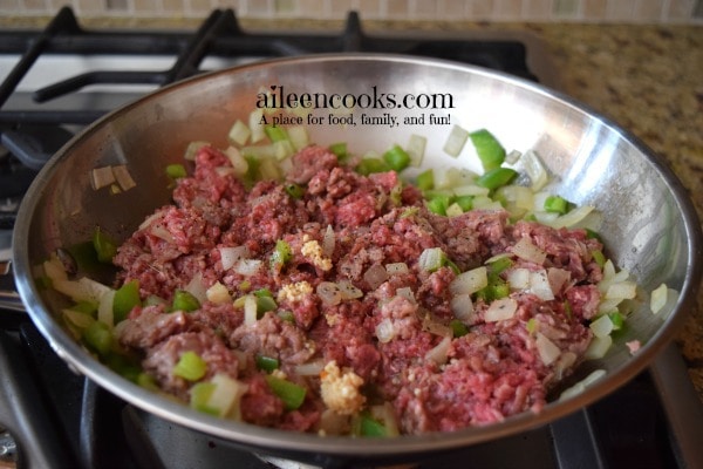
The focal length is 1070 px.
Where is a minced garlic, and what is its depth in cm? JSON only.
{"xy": [341, 389], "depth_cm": 37.6}
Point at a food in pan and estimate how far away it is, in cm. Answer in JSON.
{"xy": [354, 286], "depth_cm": 42.4}
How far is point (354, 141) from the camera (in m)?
0.514
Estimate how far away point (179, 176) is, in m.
0.482
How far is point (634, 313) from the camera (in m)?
0.411
